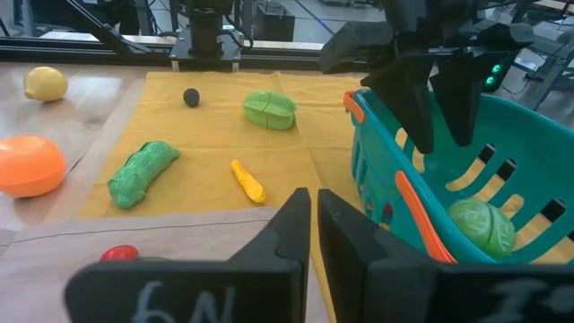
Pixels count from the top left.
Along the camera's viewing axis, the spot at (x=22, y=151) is 9.6 inches out.
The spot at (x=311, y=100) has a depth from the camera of 18.2 inches.
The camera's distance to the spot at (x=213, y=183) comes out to 11.5 inches.
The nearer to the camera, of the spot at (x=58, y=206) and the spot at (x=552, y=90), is the spot at (x=58, y=206).
